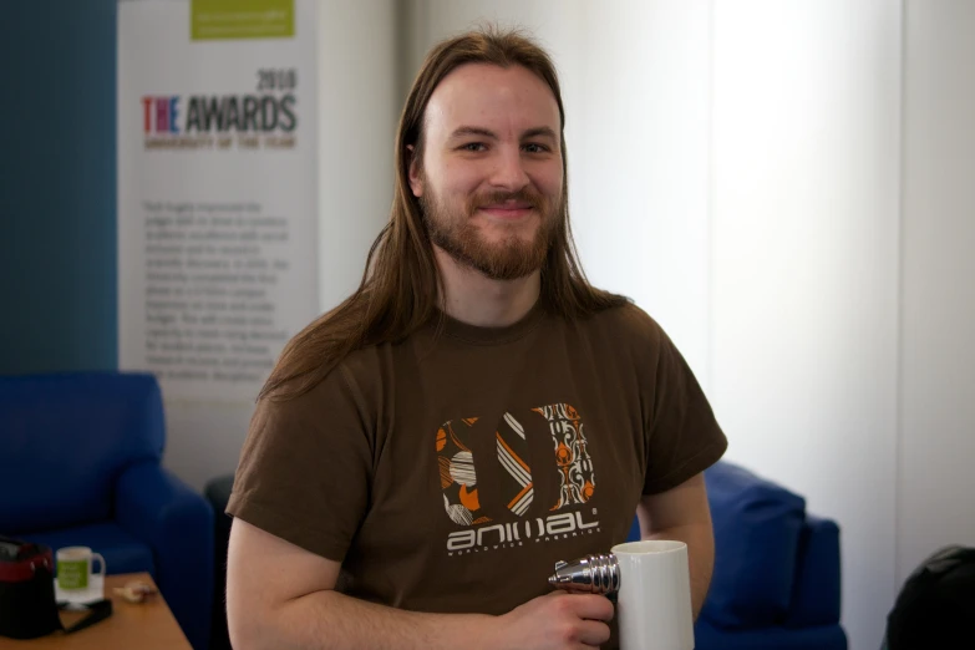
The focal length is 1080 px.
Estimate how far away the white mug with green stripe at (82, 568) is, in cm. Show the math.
Endpoints: (56, 568), (105, 568)
True size ≈ 11.7 cm
Size in pixels = 105 − 56 = 49 px
Distance from the camera = focal length × true size ÷ size in pixels = 1080 × 11.7 ÷ 49 = 257.9 cm
